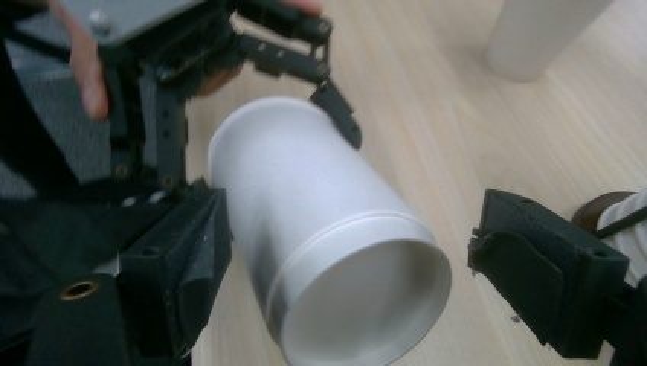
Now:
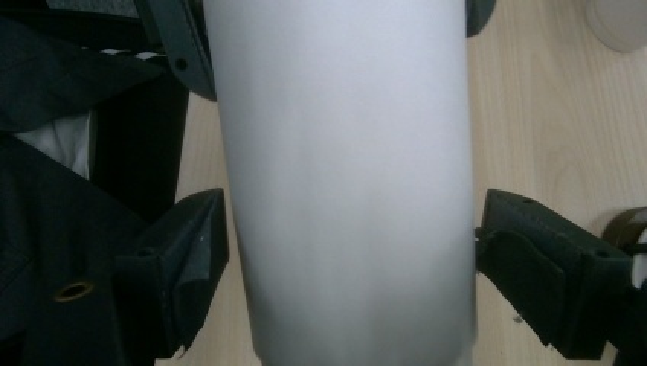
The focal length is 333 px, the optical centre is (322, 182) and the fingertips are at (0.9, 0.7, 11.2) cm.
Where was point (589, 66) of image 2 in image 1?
[505, 101]
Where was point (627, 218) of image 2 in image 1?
[583, 213]
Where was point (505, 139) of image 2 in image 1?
[450, 176]
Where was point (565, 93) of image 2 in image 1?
[491, 127]
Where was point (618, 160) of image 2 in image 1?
[559, 166]
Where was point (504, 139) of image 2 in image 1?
[449, 177]
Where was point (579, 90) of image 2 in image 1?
[503, 122]
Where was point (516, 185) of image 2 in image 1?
[468, 204]
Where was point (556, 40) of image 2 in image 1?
[469, 90]
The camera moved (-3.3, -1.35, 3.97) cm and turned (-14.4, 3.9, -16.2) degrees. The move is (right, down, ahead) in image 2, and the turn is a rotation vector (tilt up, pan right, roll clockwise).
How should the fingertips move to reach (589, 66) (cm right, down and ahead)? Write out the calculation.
Same point in image 1: (505, 101)
Lens distortion: small
Corrected for the turn = (505, 101) rotated by (14.4, -3.9, 16.2) degrees = (517, 67)
Disparity in x = 517 - 589 = -72 px
Pixels from centre = 517 - 322 = 195 px
Depth = (focal length × move right - pixels from centre × move ahead) / disparity = (333 × (-3.3) - 195 × 3.97) / (-72) = (-1098.9 - 774.15) / (-72) = -1873.05 / (-72) = 26.0 cm
Right of the camera ≈ 21.1 cm
Down from the camera ≈ -9.2 cm
From the fingertips = (right, down, depth) - fingertips = (21.1, -9.2, 26.0) - (0.9, 0.7, 11.2) = (20.2, -9.9, 14.8) cm
If I closed now, would that point be between the fingertips? no
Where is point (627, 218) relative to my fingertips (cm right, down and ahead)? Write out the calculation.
Same point in image 1: (583, 213)
Lens distortion: small
Corrected for the turn = (583, 213) rotated by (14.4, -3.9, 16.2) degrees = (538, 195)
Disparity in x = 538 - 627 = -89 px
Pixels from centre = 538 - 322 = 216 px
Depth = (focal length × move right - pixels from centre × move ahead) / disparity = (333 × (-3.3) - 216 × 3.97) / (-89) = (-1098.9 - 857.52) / (-89) = -1956.42 / (-89) = 22.0 cm
Right of the camera ≈ 20.4 cm
Down from the camera ≈ 2.4 cm
From the fingertips = (right, down, depth) - fingertips = (20.4, 2.4, 22.0) - (0.9, 0.7, 11.2) = (19.5, 1.7, 10.8) cm
If I closed now, would that point be between the fingertips? no
